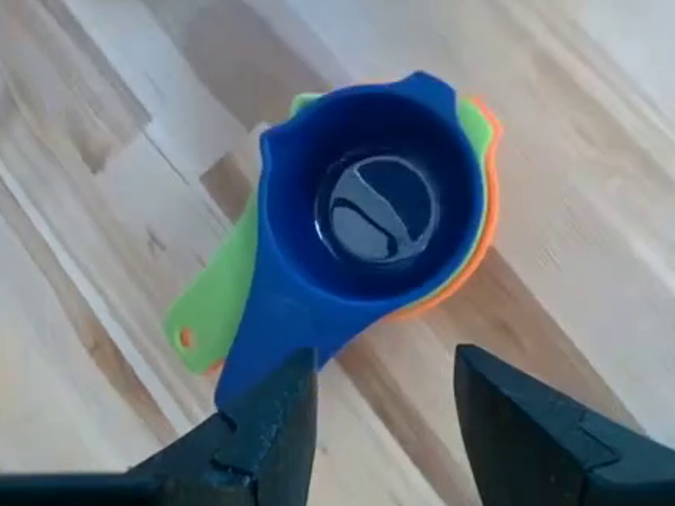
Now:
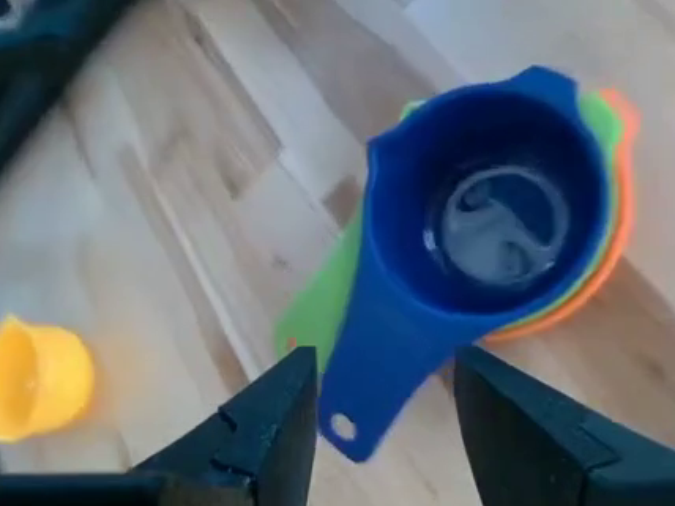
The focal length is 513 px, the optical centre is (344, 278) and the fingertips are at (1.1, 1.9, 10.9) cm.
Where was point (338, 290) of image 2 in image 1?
[236, 280]
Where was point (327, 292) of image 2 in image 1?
[223, 281]
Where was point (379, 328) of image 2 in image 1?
[280, 316]
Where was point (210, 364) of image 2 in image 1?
[88, 361]
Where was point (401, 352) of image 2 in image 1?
[304, 338]
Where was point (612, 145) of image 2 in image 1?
[484, 149]
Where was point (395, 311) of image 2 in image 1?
[299, 303]
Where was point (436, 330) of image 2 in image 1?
[336, 316]
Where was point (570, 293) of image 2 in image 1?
[449, 280]
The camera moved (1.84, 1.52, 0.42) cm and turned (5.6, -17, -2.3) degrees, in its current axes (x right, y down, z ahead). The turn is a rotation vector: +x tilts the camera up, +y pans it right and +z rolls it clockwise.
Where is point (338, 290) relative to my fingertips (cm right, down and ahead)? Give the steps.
Same point in image 1: (236, 280)
Lens distortion: small
Corrected for the turn = (236, 280) rotated by (-5.6, 17, 2.3) degrees = (389, 329)
Disparity in x = 389 - 338 = 51 px
Pixels from centre = 389 - 344 = 45 px
Depth = (focal length * move right - pixels from centre * move ahead) / disparity = (513 * 1.84 - 45 * 0.42) / 51 = (943.92 - 18.9) / 51 = 925.02 / 51 = 18.1 cm
Right of the camera = (x - centre x) * depth / focal length = (338 - 344) * 18.1 / 513 = -0.2 cm
Down from the camera = (y - centre y) * depth / focal length = (290 - 278) * 18.1 / 513 = 0.4 cm
Offset = (right, down, depth) - fingertips = (-0.2, 0.4, 18.1) - (1.1, 1.9, 10.9) = (-1.3, -1.5, 7.2) cm
If I closed now, would that point be between the fingertips? no
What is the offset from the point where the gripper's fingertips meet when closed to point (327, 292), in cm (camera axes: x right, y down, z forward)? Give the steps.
Same point in image 1: (223, 281)
Lens distortion: small
Corrected for the turn = (223, 281) rotated by (-5.6, 17, 2.3) degrees = (376, 329)
Disparity in x = 376 - 327 = 49 px
Pixels from centre = 376 - 344 = 32 px
Depth = (focal length * move right - pixels from centre * move ahead) / disparity = (513 * 1.84 - 32 * 0.42) / 49 = (943.92 - 13.44) / 49 = 930.48 / 49 = 19.0 cm
Right of the camera = (x - centre x) * depth / focal length = (327 - 344) * 19.0 / 513 = -0.6 cm
Down from the camera = (y - centre y) * depth / focal length = (292 - 278) * 19.0 / 513 = 0.5 cm
Offset = (right, down, depth) - fingertips = (-0.6, 0.5, 19.0) - (1.1, 1.9, 10.9) = (-1.7, -1.4, 8.1) cm
If I closed now, would that point be between the fingertips? no
